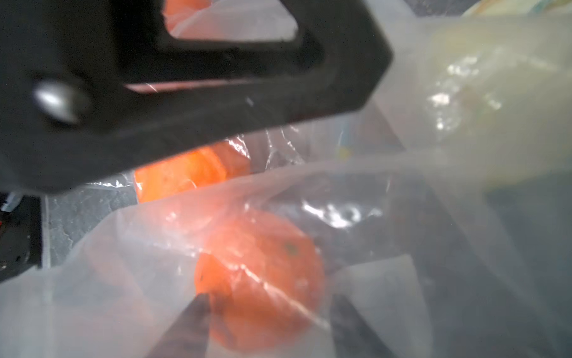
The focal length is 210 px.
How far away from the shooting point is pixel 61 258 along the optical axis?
0.656 feet

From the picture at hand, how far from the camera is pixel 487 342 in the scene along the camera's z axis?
0.393 ft

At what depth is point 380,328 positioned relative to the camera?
0.409ft

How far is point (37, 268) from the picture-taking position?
0.663 feet

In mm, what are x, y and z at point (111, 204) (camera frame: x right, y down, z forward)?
(-179, 25, 207)

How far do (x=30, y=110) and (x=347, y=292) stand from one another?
0.150 m

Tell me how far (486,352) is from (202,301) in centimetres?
15.1

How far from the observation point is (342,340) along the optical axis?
0.268 ft

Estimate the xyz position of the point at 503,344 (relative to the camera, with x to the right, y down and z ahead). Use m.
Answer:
(0.116, 0.083, 0.118)

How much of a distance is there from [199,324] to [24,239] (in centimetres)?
27.1

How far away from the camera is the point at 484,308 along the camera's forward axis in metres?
0.124

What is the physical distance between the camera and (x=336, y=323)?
4.18 inches

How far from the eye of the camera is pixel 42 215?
223 mm

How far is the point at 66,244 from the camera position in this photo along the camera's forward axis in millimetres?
204

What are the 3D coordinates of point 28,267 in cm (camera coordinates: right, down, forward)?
(-26.6, 8.5, 20.3)
